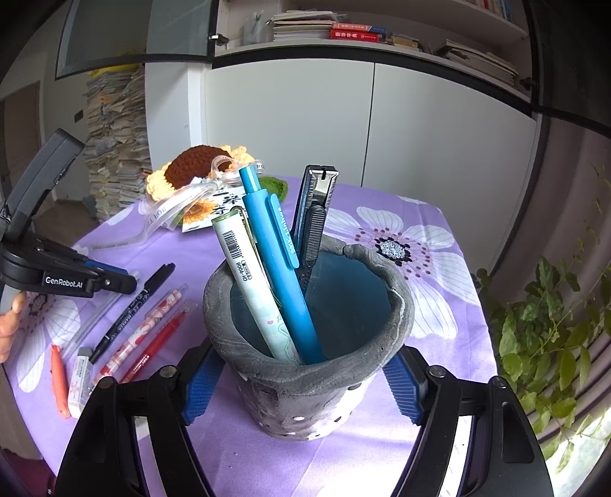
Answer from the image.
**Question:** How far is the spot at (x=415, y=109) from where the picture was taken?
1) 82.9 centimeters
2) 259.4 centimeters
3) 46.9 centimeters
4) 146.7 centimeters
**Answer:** 3)

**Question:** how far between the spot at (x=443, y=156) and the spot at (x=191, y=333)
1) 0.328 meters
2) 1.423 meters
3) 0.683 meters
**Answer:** 3)

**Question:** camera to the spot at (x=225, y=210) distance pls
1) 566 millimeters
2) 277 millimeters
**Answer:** 2)

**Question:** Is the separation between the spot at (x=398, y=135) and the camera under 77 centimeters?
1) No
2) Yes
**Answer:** 2)

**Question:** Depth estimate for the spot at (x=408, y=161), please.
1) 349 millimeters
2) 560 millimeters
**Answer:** 2)

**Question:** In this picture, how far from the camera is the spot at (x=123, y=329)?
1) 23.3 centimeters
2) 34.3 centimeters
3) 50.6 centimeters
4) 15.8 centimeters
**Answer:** 4)

